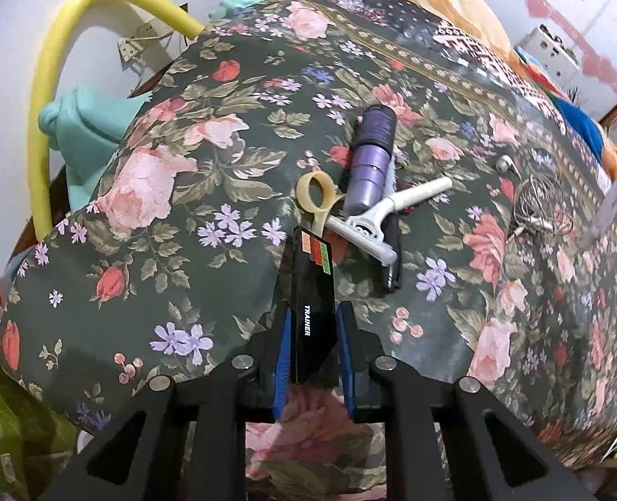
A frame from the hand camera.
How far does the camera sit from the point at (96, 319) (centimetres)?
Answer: 10.5
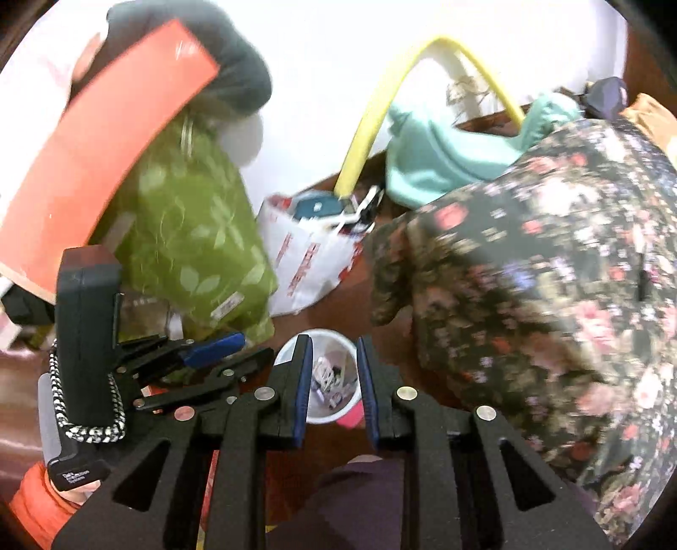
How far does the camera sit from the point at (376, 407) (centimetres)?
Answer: 7.4
